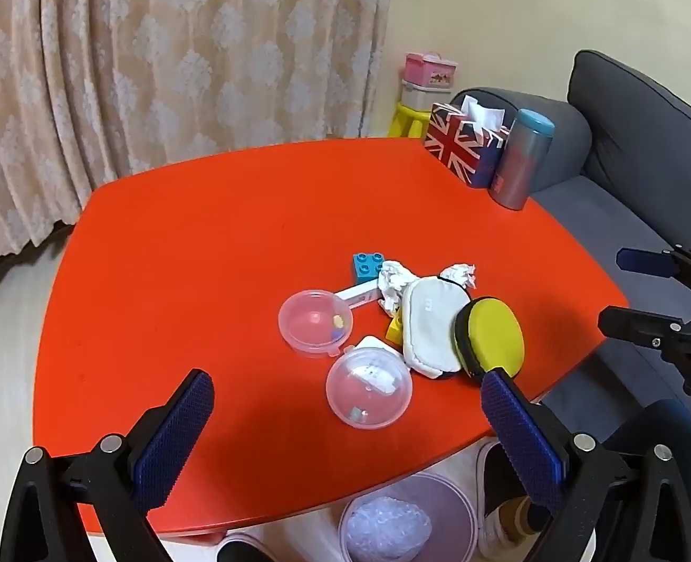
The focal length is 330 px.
Operator: Need depth of the point at x=466, y=387 from the camera. (in m)
Robot: 0.251
Operator: Tell me the distance from the camera to the point at x=507, y=330. (in m)
Robot: 0.247
Operator: Quick one: the point at x=600, y=308 nearer the lens than the point at x=216, y=365? (Y/N)
Robot: N
Operator: Any idea how far the point at x=466, y=387 is from the point at x=600, y=308, in m?
Robot: 0.256
